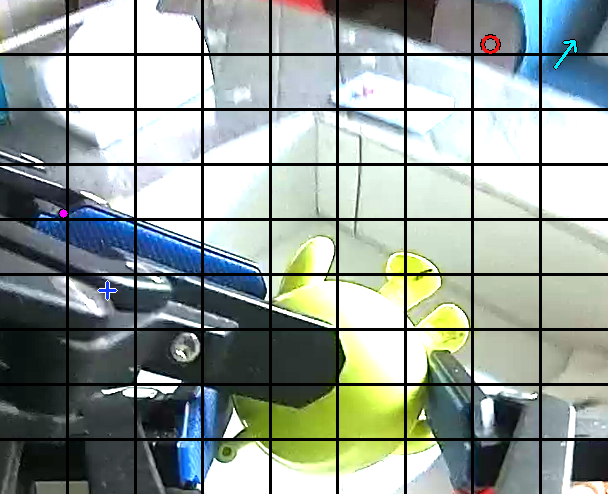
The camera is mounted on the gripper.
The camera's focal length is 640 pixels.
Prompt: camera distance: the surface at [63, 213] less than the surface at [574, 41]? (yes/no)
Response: Yes.

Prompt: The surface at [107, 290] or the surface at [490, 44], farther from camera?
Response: The surface at [490, 44].

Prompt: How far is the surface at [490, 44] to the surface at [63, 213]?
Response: 121.6 centimetres.

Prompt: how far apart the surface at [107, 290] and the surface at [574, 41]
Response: 148.5 centimetres.

